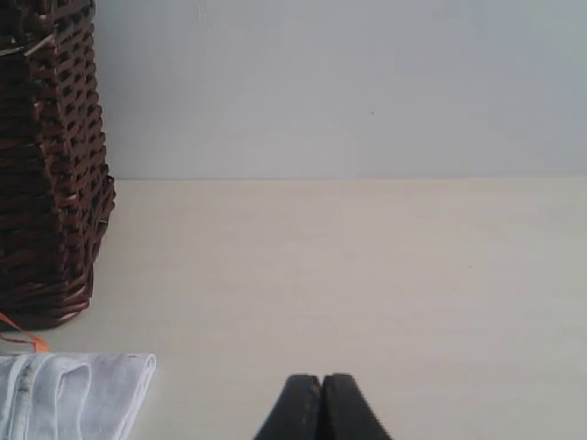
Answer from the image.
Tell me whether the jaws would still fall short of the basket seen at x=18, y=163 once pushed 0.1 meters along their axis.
yes
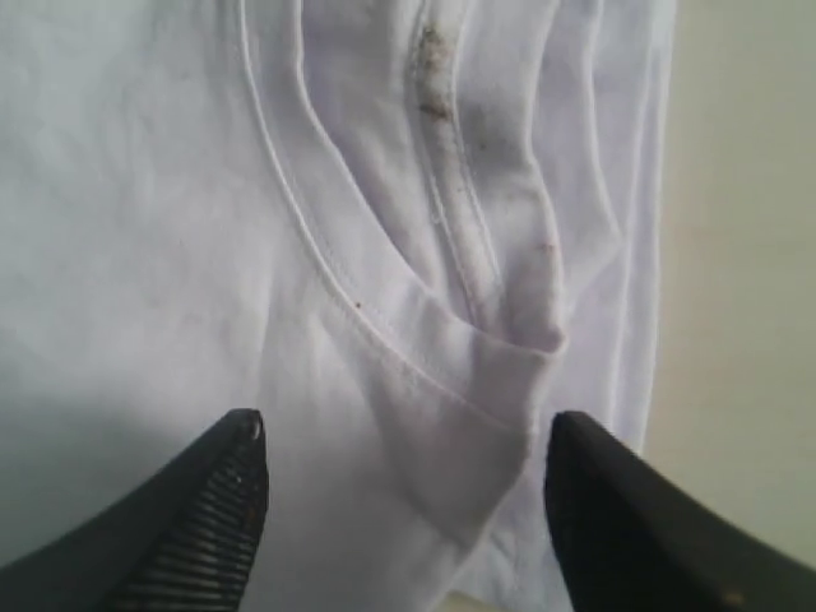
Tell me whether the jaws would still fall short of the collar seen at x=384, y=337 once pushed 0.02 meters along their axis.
yes
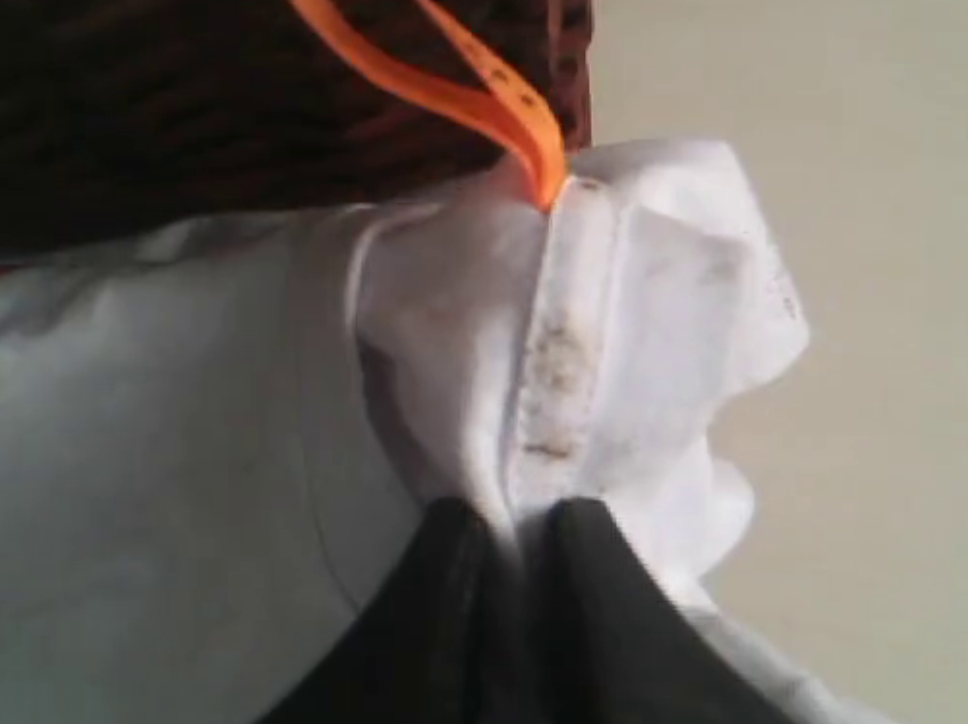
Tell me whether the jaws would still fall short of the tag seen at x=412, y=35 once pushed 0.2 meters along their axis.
no
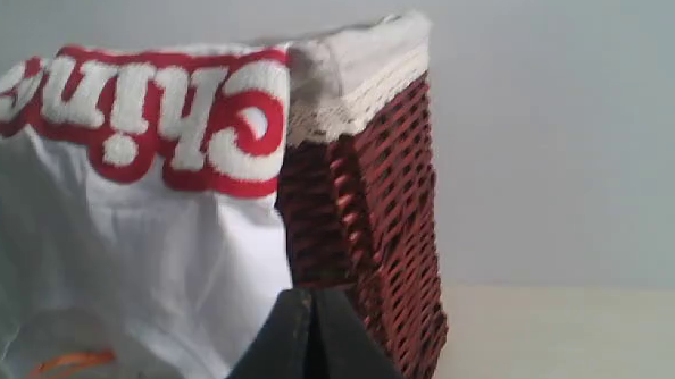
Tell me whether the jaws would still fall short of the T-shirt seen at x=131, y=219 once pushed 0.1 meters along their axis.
yes
